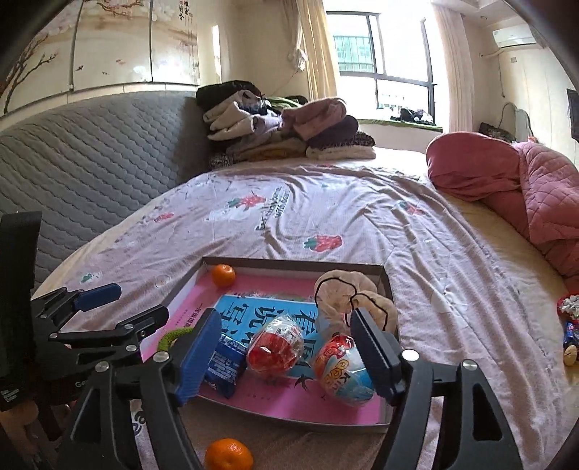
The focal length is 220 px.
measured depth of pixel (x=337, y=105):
37.7 in
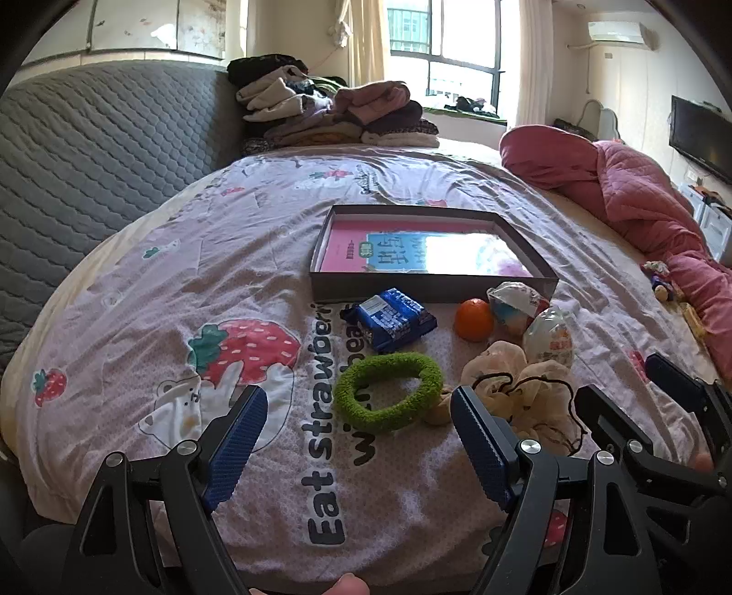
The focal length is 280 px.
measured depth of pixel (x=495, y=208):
21.7 in
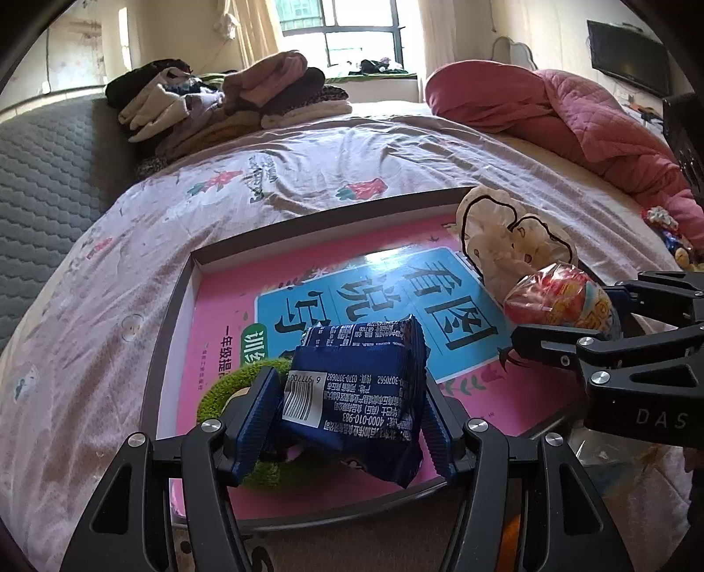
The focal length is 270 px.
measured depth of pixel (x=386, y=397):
3.4 in
